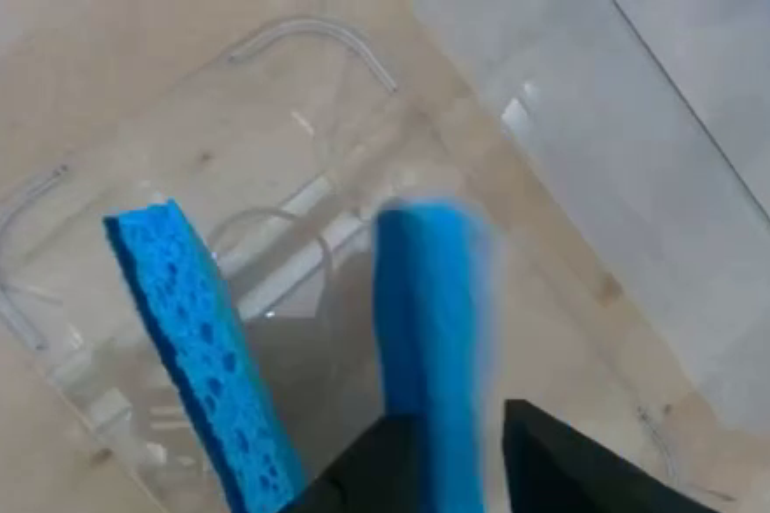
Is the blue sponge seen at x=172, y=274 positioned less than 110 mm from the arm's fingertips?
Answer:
yes
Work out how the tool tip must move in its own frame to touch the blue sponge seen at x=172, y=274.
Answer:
58 mm to the left, 25 mm up, 16 mm forward
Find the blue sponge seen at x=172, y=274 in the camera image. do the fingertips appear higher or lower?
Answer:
lower
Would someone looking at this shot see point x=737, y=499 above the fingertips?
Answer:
no
